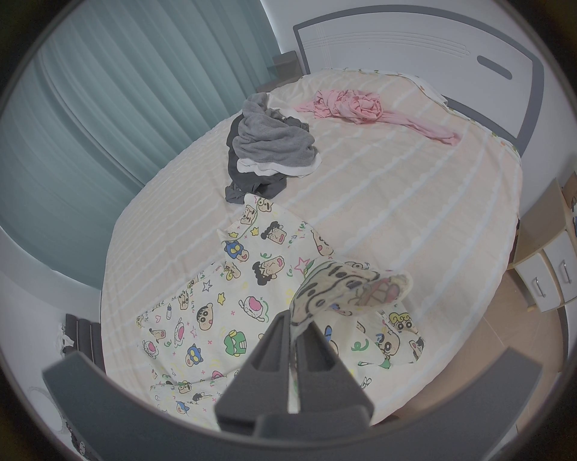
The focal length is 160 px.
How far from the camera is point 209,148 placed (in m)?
0.685

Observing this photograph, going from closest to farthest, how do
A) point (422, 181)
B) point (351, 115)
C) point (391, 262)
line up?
point (391, 262) → point (422, 181) → point (351, 115)

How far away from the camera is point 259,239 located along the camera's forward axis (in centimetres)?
30.3

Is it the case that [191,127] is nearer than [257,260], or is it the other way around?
[257,260]

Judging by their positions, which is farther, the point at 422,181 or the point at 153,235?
the point at 153,235

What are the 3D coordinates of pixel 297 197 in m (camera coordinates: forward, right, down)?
(0.341, 0.020, -0.075)

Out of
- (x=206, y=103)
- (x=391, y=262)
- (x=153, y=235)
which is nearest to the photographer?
(x=391, y=262)

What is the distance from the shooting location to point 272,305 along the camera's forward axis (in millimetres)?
234

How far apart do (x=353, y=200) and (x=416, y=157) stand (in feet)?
0.704

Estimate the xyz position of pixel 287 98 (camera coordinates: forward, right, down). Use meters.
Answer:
(0.652, -0.003, -0.682)

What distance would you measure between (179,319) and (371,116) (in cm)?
75.0

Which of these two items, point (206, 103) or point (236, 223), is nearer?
point (236, 223)

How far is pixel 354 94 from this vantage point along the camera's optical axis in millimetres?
399

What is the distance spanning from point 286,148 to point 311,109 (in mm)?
365

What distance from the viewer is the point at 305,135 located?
332 millimetres

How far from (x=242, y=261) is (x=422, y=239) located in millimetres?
326

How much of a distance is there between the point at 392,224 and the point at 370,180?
11.1 centimetres

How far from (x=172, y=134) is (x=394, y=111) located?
4.760 ft

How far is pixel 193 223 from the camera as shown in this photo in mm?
420

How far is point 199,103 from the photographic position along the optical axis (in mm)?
914

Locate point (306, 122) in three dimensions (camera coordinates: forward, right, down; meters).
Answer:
(0.479, 0.067, -0.381)

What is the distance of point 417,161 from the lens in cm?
28.1

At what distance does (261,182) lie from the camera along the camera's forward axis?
1.162ft
